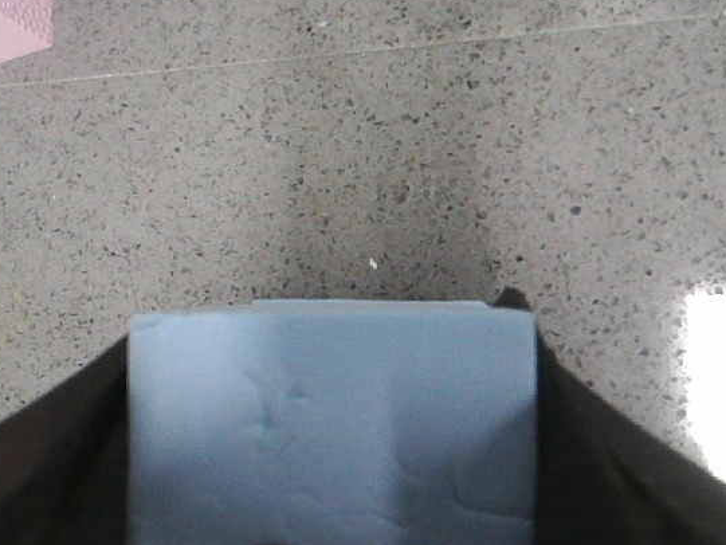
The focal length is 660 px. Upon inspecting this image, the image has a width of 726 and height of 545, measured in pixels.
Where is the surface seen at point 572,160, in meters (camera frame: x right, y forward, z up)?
(0.067, 0.213, 0.036)

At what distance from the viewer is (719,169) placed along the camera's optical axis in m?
0.20

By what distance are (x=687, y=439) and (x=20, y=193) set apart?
265mm

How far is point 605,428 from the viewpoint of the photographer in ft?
0.28

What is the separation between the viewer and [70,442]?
7.9cm

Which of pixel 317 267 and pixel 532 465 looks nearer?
pixel 532 465

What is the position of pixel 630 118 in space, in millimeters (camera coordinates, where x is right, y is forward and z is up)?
(84, 209, 49)

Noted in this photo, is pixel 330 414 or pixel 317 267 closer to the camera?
pixel 330 414

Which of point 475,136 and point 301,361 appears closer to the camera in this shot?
point 301,361

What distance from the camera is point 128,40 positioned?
27.3 cm

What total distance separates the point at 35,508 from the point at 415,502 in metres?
0.05

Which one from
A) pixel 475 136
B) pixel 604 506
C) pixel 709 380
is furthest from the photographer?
pixel 475 136

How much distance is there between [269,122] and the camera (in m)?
0.25

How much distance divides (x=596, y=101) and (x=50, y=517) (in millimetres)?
195

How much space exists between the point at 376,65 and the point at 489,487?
17.8 centimetres

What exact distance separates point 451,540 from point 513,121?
0.517 feet

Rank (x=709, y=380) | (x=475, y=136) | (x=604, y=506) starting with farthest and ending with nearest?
(x=475, y=136), (x=709, y=380), (x=604, y=506)

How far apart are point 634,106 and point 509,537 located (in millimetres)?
159

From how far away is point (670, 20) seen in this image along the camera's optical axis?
0.21 metres

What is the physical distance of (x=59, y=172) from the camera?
27.3cm

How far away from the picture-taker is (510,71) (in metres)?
0.22

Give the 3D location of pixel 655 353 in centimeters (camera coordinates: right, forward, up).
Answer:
(8.6, 19.9, -2.4)

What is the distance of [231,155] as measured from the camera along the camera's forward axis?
0.25 m
